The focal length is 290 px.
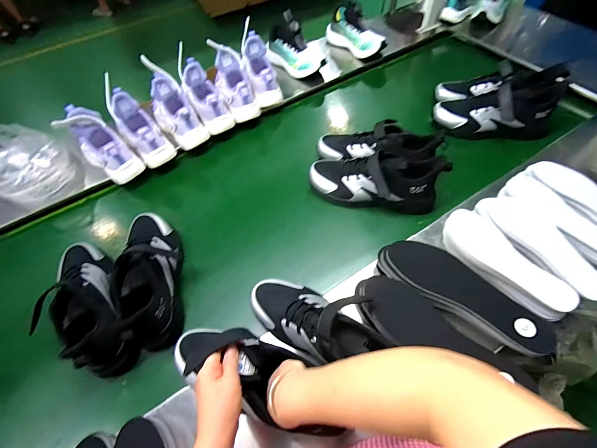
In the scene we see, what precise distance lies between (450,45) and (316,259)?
104.9cm

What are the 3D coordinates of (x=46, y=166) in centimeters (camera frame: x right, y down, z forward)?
(-63.1, -14.4, 71.9)

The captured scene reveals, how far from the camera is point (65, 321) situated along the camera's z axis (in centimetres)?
48.2

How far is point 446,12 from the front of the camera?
104.7 centimetres

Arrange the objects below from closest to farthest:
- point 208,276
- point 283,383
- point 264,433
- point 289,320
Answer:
point 283,383, point 289,320, point 264,433, point 208,276

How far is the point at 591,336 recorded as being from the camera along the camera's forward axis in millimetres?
789

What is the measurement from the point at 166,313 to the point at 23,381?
300mm

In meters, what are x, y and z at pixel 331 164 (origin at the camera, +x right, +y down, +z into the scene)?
(0.075, -0.138, 0.662)

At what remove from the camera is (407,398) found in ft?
0.722

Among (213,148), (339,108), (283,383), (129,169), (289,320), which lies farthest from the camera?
(339,108)

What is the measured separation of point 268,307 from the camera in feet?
1.616

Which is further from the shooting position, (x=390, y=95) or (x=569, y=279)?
(x=390, y=95)

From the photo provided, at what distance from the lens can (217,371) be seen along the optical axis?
35.6 centimetres

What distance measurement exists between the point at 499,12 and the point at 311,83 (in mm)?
703

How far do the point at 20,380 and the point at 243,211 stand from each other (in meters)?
0.529

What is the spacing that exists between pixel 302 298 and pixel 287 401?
170mm

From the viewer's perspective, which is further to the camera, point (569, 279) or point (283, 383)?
point (569, 279)

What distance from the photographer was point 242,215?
2.290 ft

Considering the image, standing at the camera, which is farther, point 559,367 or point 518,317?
point 559,367

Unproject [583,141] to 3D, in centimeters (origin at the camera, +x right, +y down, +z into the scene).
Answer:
(78.6, -22.7, 79.2)

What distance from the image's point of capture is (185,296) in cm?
58.5

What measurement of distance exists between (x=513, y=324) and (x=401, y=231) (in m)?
0.260

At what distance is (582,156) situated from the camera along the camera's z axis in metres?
0.799
